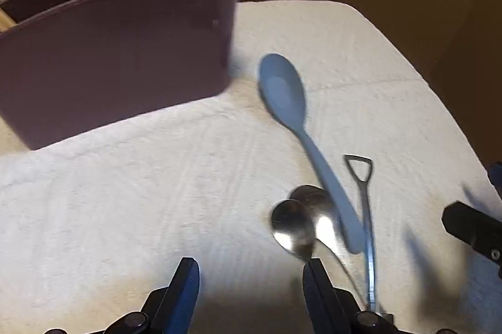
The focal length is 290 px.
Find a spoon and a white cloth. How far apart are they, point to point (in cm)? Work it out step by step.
Spoon: pixel (293, 229), depth ≈ 17.8 cm
White cloth: pixel (23, 243), depth ≈ 15.2 cm
Gap in the image plane ≈ 18.9 cm
Depth gap = 17.8 − 15.2 = 2.6 cm
Distance = √(gap in the image plane² + depth gap²) = √(18.9² + 2.6²) = 19.1 cm
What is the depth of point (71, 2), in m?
0.100
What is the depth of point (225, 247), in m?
0.169
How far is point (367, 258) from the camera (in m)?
0.175
